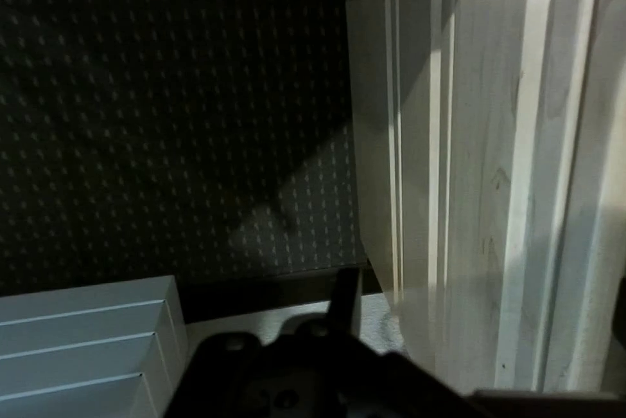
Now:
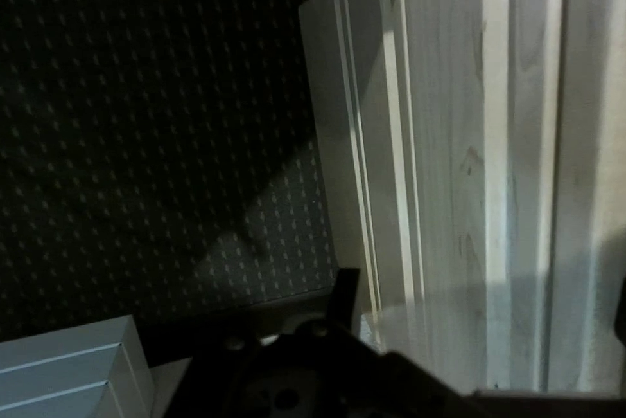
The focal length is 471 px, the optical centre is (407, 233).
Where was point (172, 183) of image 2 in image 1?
[215, 156]
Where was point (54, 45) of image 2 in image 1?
[118, 20]
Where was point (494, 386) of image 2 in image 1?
[502, 367]
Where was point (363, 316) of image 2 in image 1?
[383, 296]
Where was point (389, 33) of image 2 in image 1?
[437, 51]
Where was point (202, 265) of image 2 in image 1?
[236, 234]
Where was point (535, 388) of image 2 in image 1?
[535, 371]
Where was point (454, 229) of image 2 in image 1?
[480, 231]
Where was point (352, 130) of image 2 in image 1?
[391, 126]
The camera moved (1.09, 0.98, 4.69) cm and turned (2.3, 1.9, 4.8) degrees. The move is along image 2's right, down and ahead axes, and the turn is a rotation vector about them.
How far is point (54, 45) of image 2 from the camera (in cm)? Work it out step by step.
Same point in image 1: (118, 20)
Lens distortion: small
Without the rotation = (118, 20) rotated by (-2.3, -1.9, -4.8) degrees = (85, 64)
Disparity in x = 85 - 54 = 31 px
Pixels from centre = 85 - 407 = -322 px
Depth = (focal length × move right - pixels from centre × move ahead) / disparity = (471 × 1.09 - (-322) × 4.69) / 31 = (513.39 - (-1510.18)) / 31 = 2023.57 / 31 = 65.3 cm
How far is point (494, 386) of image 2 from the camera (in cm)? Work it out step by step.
Same point in image 1: (502, 367)
Lens distortion: small
Without the rotation = (502, 367) rotated by (-2.3, -1.9, -4.8) degrees = (499, 379)
Disparity in y = 379 - 386 = -7 px, too small to triangulate
Depth ≈ 25.0 cm
